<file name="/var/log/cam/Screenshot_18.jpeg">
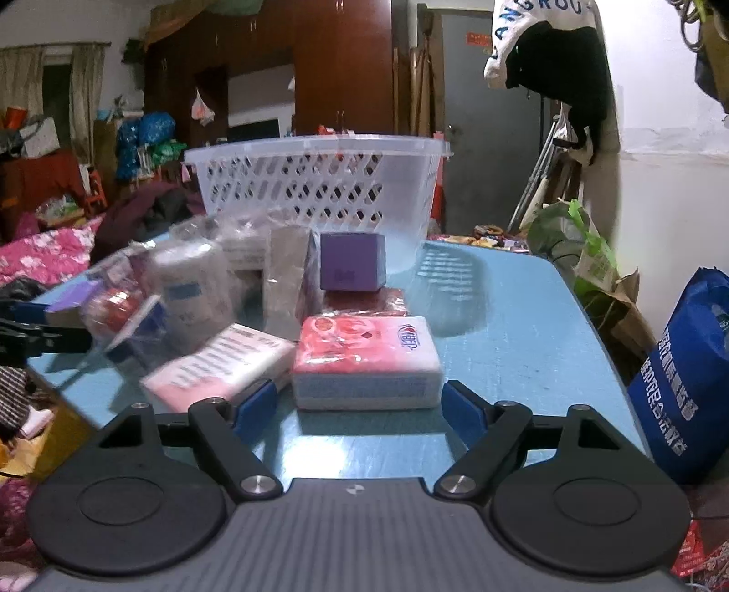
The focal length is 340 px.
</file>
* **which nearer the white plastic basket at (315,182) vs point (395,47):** The white plastic basket at (315,182)
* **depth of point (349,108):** 86.6 inches
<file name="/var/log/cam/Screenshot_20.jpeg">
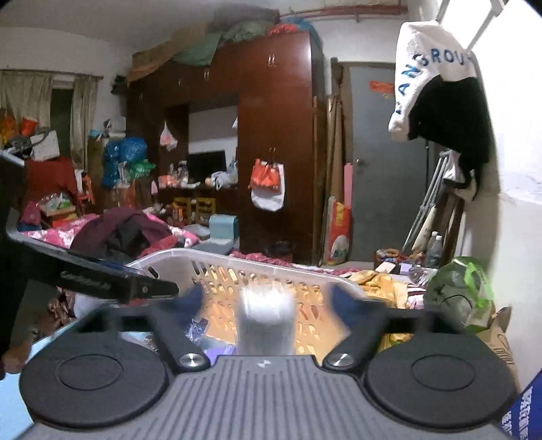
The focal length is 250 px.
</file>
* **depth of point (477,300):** 16.6 inches
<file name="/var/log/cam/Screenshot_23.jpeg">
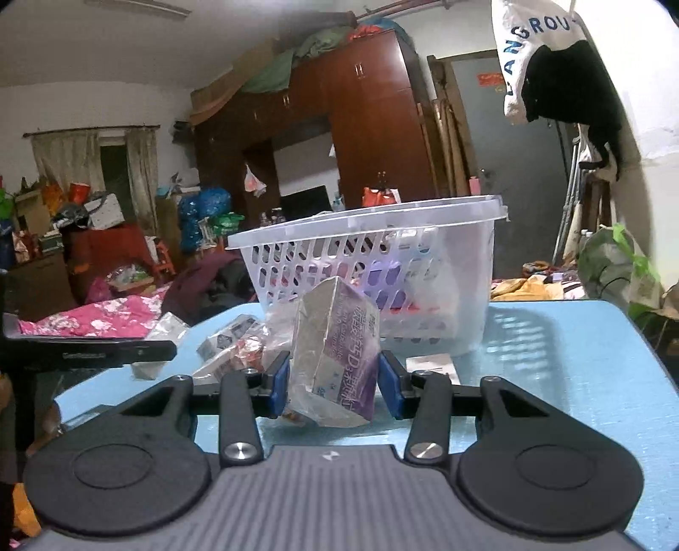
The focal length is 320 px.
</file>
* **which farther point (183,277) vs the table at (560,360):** Point (183,277)
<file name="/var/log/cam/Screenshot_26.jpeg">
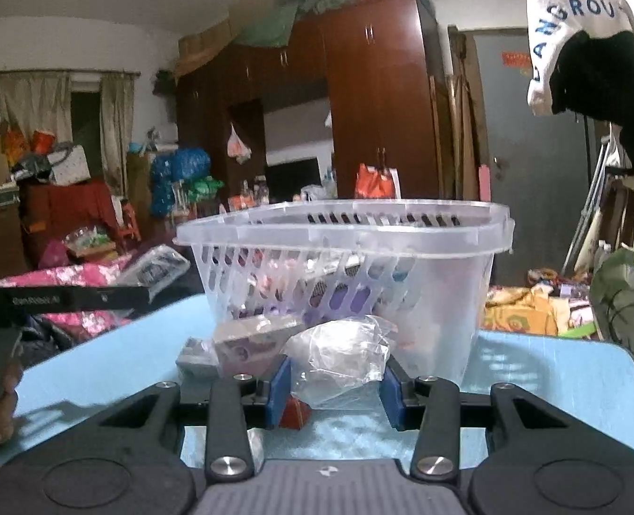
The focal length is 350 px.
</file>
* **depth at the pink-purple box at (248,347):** 8.7 inches
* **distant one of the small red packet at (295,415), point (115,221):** Point (115,221)
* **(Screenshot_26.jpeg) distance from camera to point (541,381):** 9.0 inches
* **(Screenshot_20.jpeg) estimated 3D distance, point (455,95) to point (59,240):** 89.1 inches
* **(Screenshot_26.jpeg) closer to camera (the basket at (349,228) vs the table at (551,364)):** The basket
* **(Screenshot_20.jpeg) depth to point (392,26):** 77.0 inches
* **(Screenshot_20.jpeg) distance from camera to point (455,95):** 29.3 inches
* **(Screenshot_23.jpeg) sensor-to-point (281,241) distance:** 11.2 inches
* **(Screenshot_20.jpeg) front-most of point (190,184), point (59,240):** Point (59,240)
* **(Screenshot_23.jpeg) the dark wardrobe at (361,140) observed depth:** 94.9 inches
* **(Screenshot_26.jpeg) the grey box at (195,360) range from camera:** 10.7 inches
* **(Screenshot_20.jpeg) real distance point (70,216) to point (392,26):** 168.2 inches
